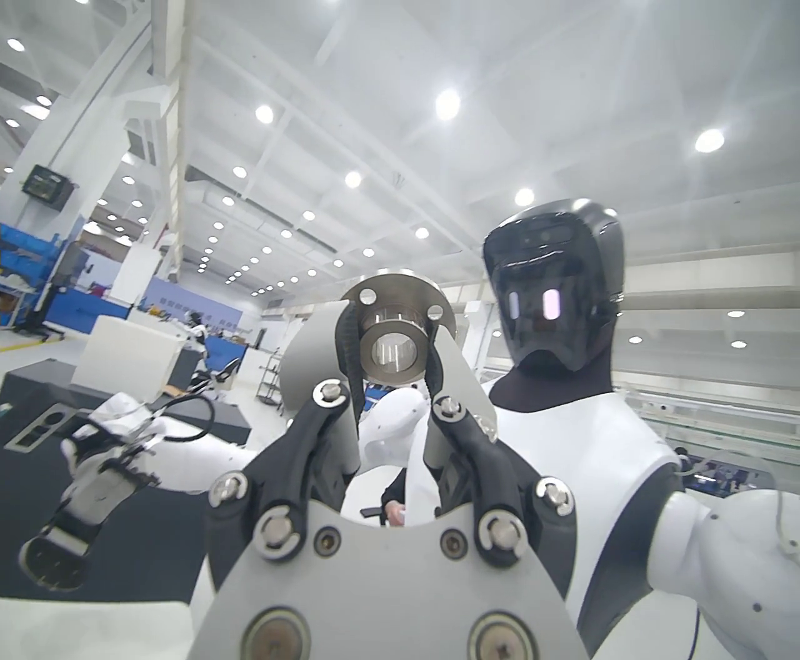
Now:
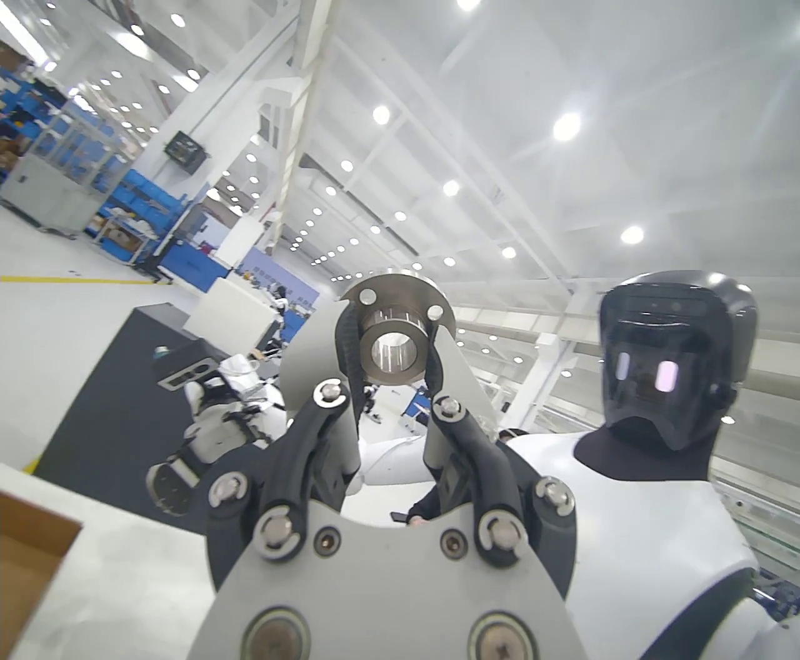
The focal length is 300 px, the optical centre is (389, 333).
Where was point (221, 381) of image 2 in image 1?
[94, 428]
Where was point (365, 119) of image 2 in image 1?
[248, 121]
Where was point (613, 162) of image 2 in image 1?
[494, 132]
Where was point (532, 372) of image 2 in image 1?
[468, 339]
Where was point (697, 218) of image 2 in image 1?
[575, 171]
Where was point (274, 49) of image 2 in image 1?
[129, 59]
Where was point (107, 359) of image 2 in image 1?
out of view
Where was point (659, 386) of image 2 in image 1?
[547, 315]
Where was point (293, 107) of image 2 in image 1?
[164, 117]
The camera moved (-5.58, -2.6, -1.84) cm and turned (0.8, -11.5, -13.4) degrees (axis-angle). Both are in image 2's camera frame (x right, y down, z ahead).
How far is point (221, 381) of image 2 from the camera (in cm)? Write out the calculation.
In image 1: (94, 428)
Lens distortion: too large to triangulate
Depth by eye ≈ 41.5 cm
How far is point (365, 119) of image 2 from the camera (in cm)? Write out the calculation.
In image 1: (248, 121)
Lens distortion: too large to triangulate
Depth by eye ≈ 556.4 cm
